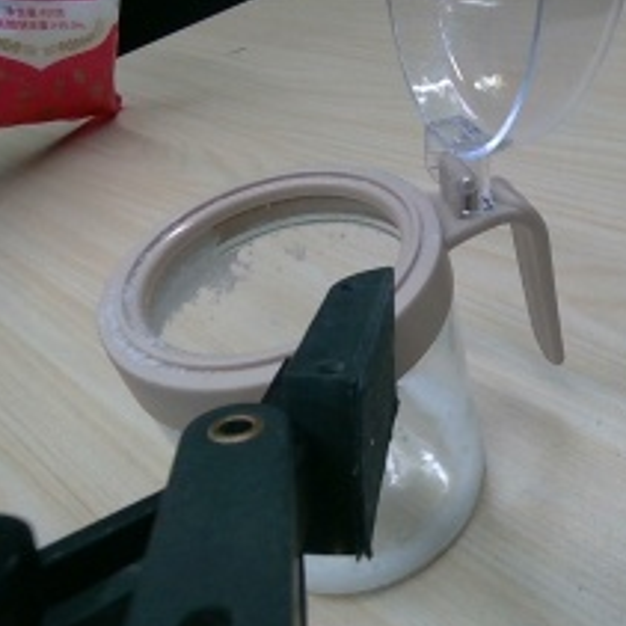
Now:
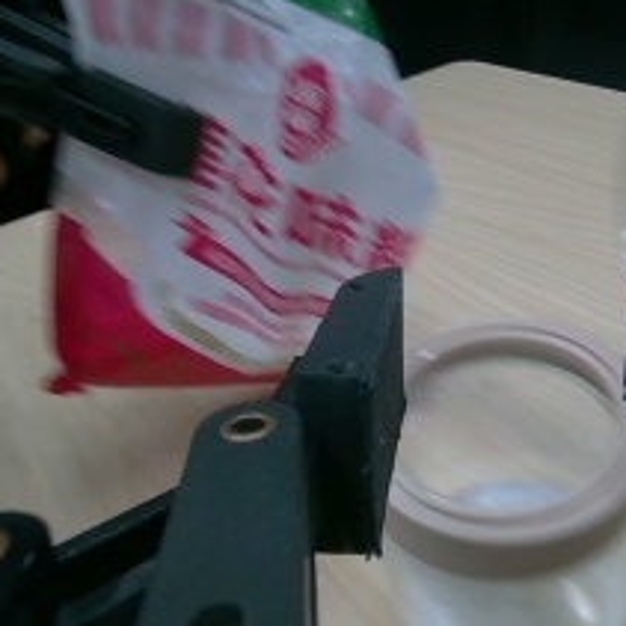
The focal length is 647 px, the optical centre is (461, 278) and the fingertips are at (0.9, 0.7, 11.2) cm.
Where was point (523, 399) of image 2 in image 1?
[333, 264]
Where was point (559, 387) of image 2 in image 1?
[370, 247]
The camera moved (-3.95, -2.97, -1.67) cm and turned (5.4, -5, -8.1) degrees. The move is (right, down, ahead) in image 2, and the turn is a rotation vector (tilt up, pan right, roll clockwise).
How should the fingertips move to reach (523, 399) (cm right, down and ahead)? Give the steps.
In image 1: (333, 264)
Lens distortion: small
With the camera's turn undone = (333, 264) rotated by (-5.4, 5, 8.1) degrees = (389, 311)
Parallax in x = 389 - 523 = -134 px
Pixels from centre = 389 - 461 = -72 px
Depth = (focal length * move right - pixels from centre * move ahead) / parallax = (647 * (-3.95) - (-72) * (-1.67)) / (-134) = (-2555.65 - 120.24) / (-134) = -2675.89 / (-134) = 20.0 cm
Right of the camera = (x - centre x) * depth / focal length = (523 - 461) * 20.0 / 647 = 1.9 cm
Down from the camera = (y - centre y) * depth / focal length = (399 - 278) * 20.0 / 647 = 3.7 cm
From the fingertips = (right, down, depth) - fingertips = (1.9, 3.7, 20.0) - (0.9, 0.7, 11.2) = (1.0, 3.0, 8.8) cm
Would closing now pinch that exact spot? no
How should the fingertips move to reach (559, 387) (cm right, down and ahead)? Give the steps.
In image 1: (370, 247)
Lens distortion: small
With the camera's turn undone = (370, 247) rotated by (-5.4, 5, 8.1) degrees = (428, 299)
Parallax in x = 428 - 559 = -131 px
Pixels from centre = 428 - 461 = -33 px
Depth = (focal length * move right - pixels from centre * move ahead) / parallax = (647 * (-3.95) - (-33) * (-1.67)) / (-131) = (-2555.65 - 55.11) / (-131) = -2610.76 / (-131) = 19.9 cm
Right of the camera = (x - centre x) * depth / focal length = (559 - 461) * 19.9 / 647 = 3.0 cm
Down from the camera = (y - centre y) * depth / focal length = (387 - 278) * 19.9 / 647 = 3.4 cm
From the fingertips = (right, down, depth) - fingertips = (3.0, 3.4, 19.9) - (0.9, 0.7, 11.2) = (2.1, 2.7, 8.7) cm
Would closing now pinch that exact spot? no
